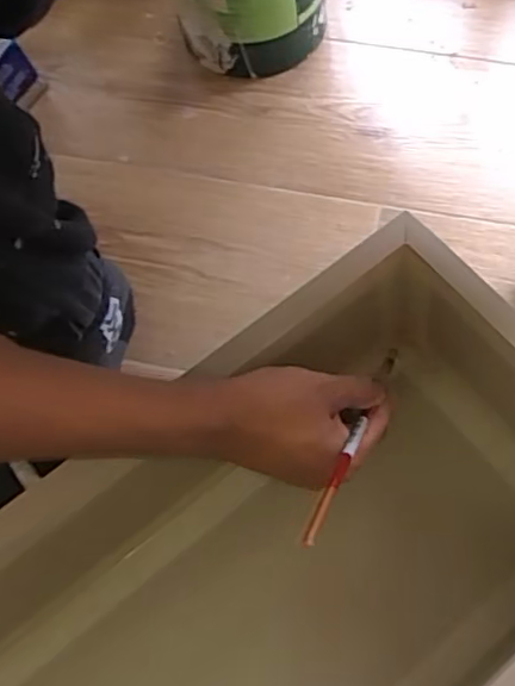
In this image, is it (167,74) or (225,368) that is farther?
(167,74)

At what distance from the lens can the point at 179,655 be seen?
513 mm

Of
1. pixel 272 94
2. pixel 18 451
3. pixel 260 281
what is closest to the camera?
pixel 18 451

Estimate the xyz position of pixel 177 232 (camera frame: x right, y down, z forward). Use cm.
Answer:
(-7.6, -11.1, 67.7)

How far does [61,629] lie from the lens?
0.525 metres

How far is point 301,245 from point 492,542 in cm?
31.9

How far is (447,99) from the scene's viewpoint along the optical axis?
2.292 ft

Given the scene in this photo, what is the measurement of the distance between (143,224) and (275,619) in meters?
0.390

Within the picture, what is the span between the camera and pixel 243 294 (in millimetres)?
639

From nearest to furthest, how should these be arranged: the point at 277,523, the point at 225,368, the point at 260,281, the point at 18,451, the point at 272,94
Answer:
the point at 18,451, the point at 225,368, the point at 277,523, the point at 260,281, the point at 272,94

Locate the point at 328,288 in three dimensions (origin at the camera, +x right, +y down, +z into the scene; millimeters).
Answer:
(49, -37, 447)

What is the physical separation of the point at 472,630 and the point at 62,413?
1.114 feet

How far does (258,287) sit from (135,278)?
0.383ft

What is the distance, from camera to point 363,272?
44.5 cm

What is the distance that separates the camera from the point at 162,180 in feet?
2.323

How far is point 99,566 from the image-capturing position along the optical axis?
1.726ft

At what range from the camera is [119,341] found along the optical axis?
58.6cm

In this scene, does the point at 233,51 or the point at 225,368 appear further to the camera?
the point at 233,51

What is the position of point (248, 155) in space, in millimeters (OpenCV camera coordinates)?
(-7, -196, 695)

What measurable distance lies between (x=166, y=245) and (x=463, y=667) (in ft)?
1.475

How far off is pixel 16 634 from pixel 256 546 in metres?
0.179

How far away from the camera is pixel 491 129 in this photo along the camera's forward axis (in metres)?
0.675

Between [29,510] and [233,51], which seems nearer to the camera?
[29,510]
